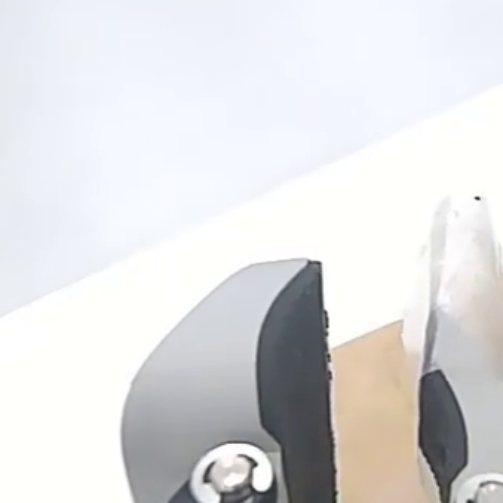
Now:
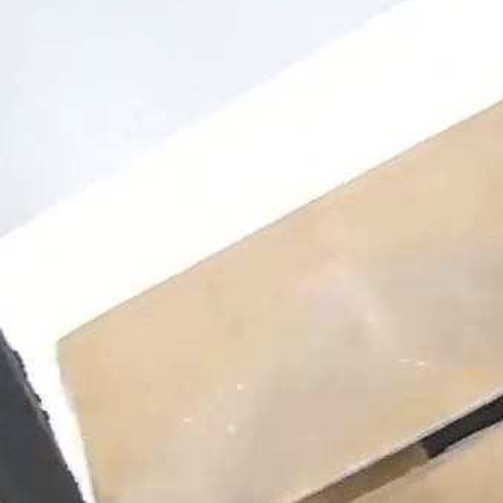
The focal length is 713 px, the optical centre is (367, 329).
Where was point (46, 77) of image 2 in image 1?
[117, 101]
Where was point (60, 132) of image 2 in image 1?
[126, 156]
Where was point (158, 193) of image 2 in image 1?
[271, 239]
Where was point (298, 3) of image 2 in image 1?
[374, 52]
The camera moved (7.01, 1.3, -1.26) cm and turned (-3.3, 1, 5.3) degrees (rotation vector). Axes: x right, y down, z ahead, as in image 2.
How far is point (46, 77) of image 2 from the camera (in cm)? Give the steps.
Match in image 1: (117, 101)
Lens distortion: too large to triangulate
Depth by eye ≈ 145.3 cm
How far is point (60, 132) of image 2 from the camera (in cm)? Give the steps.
Match in image 1: (126, 156)
Lens distortion: too large to triangulate
Depth by eye ≈ 139.5 cm
